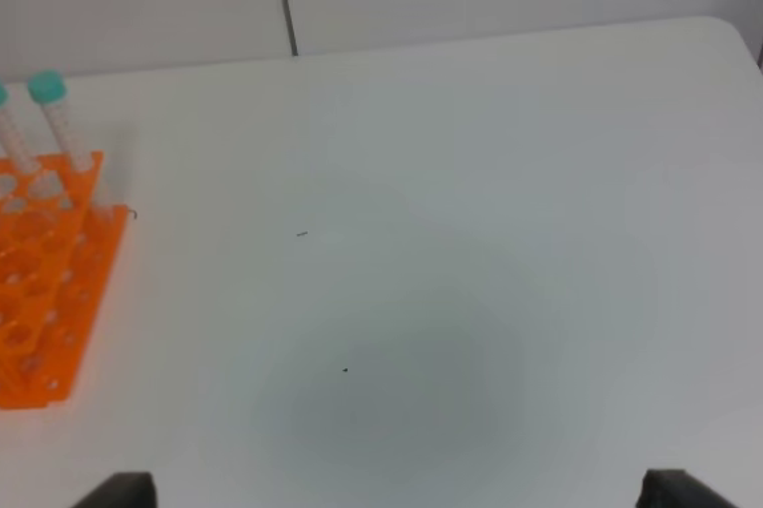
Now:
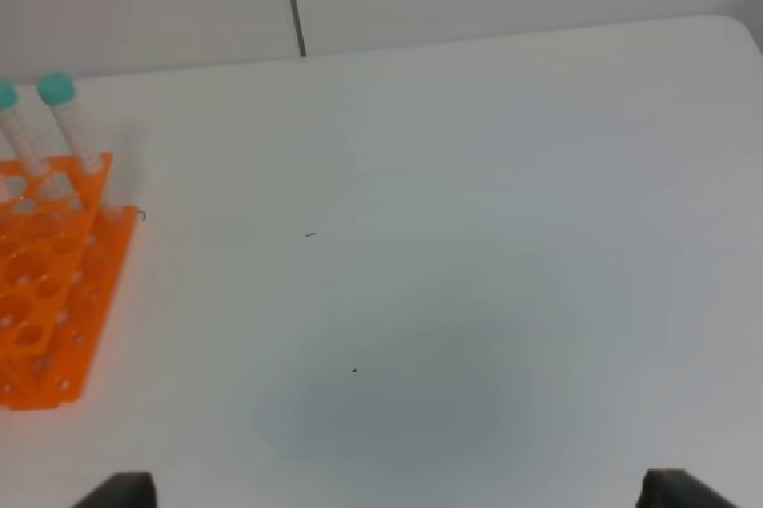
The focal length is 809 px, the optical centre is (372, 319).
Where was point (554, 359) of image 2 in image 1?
[545, 359]
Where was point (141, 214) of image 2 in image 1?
[132, 213]
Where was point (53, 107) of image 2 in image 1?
[44, 105]
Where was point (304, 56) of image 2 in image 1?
[296, 55]
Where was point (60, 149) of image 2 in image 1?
[50, 148]
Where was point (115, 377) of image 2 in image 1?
[105, 376]
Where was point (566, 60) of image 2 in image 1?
[558, 61]
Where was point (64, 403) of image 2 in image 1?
[53, 402]
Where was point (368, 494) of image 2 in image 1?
[358, 493]
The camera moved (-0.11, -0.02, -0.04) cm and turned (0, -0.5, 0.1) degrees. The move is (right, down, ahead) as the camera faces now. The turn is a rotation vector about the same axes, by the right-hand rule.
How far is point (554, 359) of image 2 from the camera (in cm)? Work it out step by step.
In image 1: (545, 359)
Lens distortion: small
Without the rotation = (545, 359) rotated by (0, 0.5, -0.1) degrees = (552, 359)
Parallax in x = 552 - 554 = -2 px, too small to triangulate
Estimated depth ≈ 45.7 cm
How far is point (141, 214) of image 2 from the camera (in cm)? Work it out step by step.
In image 1: (132, 213)
Lens distortion: small
Without the rotation = (132, 213) rotated by (0, 0.5, -0.1) degrees = (139, 214)
Parallax in x = 139 - 141 = -2 px, too small to triangulate
Estimated depth ≈ 57.4 cm
